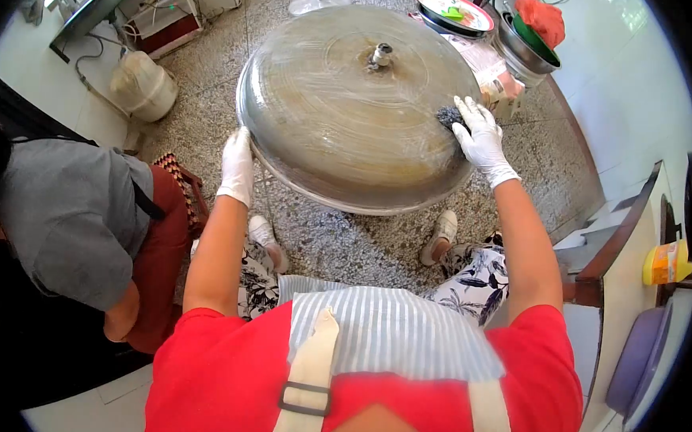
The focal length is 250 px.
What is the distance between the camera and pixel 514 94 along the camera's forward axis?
67.6cm

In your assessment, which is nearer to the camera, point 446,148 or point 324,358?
point 324,358

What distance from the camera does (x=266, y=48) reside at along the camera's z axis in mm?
377

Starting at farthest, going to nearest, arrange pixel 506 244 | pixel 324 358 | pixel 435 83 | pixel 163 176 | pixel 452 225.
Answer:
pixel 452 225 > pixel 163 176 > pixel 435 83 > pixel 506 244 > pixel 324 358

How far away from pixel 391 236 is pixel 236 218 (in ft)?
2.115

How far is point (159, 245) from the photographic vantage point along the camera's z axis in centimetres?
48.2

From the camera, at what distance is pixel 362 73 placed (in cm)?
38.2

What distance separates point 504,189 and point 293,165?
330 millimetres

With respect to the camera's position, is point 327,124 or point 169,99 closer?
point 327,124

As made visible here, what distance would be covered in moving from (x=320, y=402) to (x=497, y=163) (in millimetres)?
373

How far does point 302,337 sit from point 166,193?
513 mm

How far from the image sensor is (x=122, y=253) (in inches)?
11.00

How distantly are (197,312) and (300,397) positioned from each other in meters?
0.189

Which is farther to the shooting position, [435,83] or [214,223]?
[435,83]

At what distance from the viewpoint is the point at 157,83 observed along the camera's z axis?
745mm

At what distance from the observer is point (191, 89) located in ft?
3.225

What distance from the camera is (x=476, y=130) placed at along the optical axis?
34.0 centimetres

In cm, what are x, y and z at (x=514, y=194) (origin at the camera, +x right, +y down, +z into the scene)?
(24.9, -2.9, 29.7)

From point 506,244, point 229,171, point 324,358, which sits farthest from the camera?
point 229,171

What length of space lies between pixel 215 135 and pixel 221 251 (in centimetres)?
85.7

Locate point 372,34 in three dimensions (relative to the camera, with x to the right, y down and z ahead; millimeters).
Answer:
(61, -376, 403)

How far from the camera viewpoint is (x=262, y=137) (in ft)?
1.246

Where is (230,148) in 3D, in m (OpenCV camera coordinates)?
(-0.192, -0.113, 0.366)
